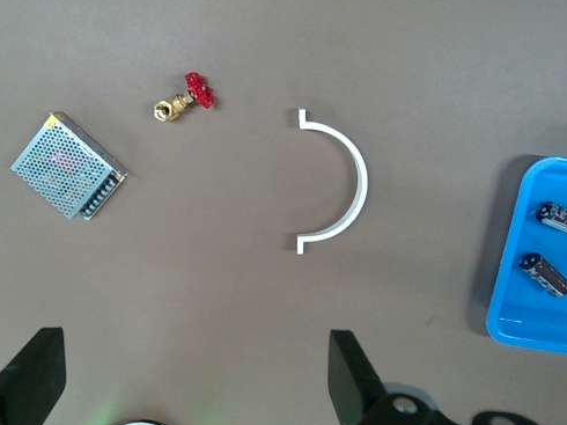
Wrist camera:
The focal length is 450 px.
### A crop window starts centred on the image; to bring it closer to the blue tray at (534, 319), should it slide left or right? Format: JSON
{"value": "right"}

### To slide the perforated metal power supply box at (65, 165) to the horizontal centre of the photo, which way should it move, right or left? Format: JSON
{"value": "right"}

